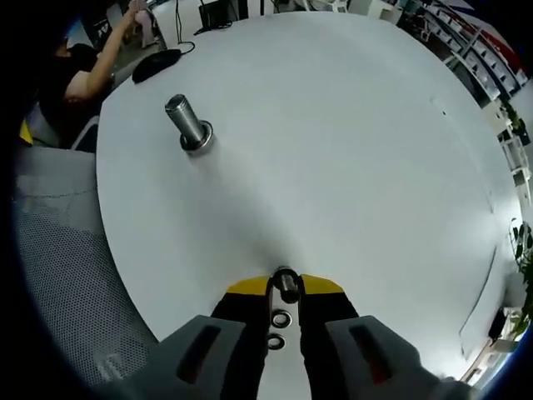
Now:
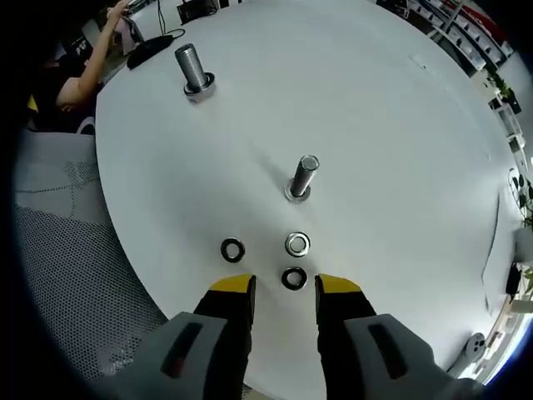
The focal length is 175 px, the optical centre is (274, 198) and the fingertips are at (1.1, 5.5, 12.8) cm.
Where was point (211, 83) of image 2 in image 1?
[210, 136]
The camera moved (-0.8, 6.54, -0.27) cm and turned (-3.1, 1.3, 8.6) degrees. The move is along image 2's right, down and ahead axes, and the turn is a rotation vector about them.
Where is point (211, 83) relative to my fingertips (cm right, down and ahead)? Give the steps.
Match in image 1: (210, 136)
Lens distortion: too large to triangulate
Depth by eye ≈ 14.7 cm
Right of the camera ≈ -6.6 cm
Down from the camera ≈ -12.1 cm
From the fingertips = (right, down, depth) - fingertips = (-6.6, -12.1, 14.7) - (1.1, 5.5, 12.8) = (-7.7, -17.6, 1.9) cm
Would the fingertips close on that exact spot? no
